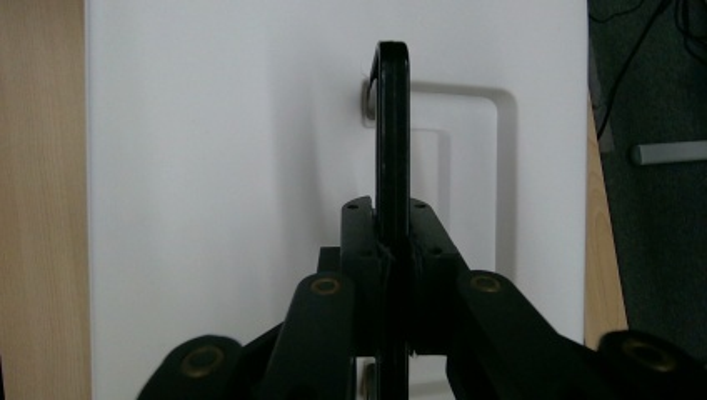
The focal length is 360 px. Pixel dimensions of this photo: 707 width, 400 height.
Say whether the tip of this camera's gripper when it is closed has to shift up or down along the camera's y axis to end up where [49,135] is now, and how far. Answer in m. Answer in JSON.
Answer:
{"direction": "up", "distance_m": 0.060}

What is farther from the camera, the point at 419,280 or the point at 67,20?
the point at 67,20

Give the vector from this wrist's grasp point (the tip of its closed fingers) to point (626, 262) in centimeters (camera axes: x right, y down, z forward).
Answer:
(89.1, 20.1, 107.2)

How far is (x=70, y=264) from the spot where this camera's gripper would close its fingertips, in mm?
312

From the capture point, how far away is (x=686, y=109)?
1266mm

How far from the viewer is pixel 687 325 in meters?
1.21

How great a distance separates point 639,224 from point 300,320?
1.50m

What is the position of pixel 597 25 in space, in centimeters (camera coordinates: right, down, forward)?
(83.0, -59.0, 121.9)

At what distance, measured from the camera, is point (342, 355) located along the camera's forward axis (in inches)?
2.08

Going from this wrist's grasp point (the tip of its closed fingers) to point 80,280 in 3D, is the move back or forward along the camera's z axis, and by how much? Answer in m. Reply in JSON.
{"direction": "forward", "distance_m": 0.188}

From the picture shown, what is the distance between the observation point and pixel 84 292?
11.84 inches

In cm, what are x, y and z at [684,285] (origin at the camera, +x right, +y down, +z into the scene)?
(112.5, 29.3, 122.2)

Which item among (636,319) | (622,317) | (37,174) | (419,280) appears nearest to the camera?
(419,280)

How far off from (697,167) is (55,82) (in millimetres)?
1744

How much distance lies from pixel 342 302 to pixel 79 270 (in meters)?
0.33

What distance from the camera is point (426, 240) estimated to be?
82 mm

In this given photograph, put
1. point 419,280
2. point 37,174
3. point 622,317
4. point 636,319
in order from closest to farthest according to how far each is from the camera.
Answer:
point 419,280 → point 37,174 → point 622,317 → point 636,319

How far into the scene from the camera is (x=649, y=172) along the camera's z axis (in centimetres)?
122.1

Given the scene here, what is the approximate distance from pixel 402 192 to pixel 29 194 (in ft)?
1.15

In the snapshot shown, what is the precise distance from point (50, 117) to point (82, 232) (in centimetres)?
10.1

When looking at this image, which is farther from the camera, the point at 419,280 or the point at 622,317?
the point at 622,317

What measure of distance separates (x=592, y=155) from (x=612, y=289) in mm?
155

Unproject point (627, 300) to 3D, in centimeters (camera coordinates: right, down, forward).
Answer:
(89.9, 33.2, 117.6)

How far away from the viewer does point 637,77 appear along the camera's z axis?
4.056ft

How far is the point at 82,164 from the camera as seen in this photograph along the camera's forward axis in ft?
1.01

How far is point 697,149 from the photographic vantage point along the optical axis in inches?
47.95

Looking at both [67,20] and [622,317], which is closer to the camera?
[67,20]
